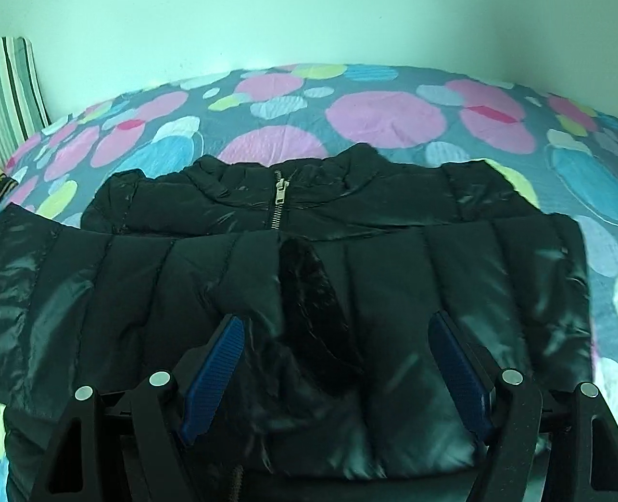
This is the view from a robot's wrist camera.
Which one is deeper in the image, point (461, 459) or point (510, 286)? Point (510, 286).
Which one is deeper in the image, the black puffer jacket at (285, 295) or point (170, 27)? Point (170, 27).
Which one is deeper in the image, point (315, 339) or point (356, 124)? Point (356, 124).
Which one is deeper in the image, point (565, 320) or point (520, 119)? Point (520, 119).
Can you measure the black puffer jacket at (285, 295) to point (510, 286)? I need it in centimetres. 13.6cm.
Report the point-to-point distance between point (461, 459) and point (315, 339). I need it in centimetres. 9.3cm.
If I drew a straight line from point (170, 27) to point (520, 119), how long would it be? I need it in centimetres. 70.6cm.
